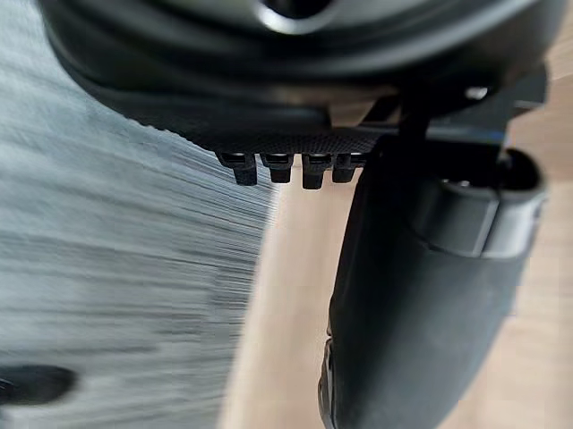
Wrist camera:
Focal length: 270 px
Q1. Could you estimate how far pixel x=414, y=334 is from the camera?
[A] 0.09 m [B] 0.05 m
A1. [B]

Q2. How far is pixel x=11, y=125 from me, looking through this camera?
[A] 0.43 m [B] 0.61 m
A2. [A]

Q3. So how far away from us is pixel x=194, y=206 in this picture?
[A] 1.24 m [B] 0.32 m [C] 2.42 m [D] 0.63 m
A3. [D]

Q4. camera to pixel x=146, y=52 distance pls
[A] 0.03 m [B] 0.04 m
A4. [B]

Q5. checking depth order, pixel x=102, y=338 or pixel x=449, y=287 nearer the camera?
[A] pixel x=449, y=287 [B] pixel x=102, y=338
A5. [A]

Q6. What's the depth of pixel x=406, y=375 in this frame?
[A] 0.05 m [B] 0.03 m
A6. [A]

